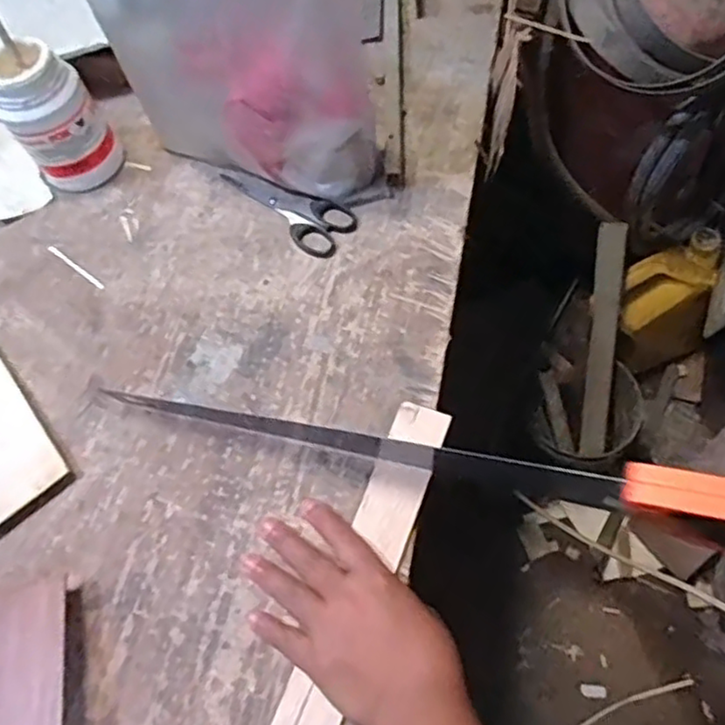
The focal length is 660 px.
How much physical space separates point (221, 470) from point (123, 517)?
78mm

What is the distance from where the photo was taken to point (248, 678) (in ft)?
1.512

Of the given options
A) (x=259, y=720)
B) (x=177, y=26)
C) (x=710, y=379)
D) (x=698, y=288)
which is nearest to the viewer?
(x=259, y=720)

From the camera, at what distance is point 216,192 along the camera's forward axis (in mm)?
646

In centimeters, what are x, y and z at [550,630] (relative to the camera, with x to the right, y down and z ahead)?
(31.1, 43.6, 110.8)

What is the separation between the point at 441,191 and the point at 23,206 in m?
0.416

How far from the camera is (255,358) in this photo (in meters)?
0.563

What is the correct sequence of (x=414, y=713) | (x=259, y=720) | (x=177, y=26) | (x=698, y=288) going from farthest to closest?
(x=698, y=288)
(x=177, y=26)
(x=259, y=720)
(x=414, y=713)

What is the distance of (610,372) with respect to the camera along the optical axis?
1.048m

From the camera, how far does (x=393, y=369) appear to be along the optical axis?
1.772 ft

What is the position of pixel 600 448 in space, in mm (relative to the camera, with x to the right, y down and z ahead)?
(387, 136, 1063)

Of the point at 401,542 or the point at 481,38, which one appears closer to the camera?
the point at 401,542

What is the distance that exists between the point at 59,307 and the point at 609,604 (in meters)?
0.955

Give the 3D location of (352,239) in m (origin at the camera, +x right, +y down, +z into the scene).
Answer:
(-0.008, -0.115, 0.598)

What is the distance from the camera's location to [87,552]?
51.3 cm

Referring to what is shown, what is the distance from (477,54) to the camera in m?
0.675

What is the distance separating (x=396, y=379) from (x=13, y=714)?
13.11 inches

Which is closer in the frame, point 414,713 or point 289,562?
point 414,713

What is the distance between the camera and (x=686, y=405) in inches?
46.63

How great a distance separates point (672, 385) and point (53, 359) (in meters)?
1.042

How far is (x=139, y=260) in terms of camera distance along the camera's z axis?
0.619m

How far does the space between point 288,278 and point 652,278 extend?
0.681m

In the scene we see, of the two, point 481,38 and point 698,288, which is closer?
point 481,38
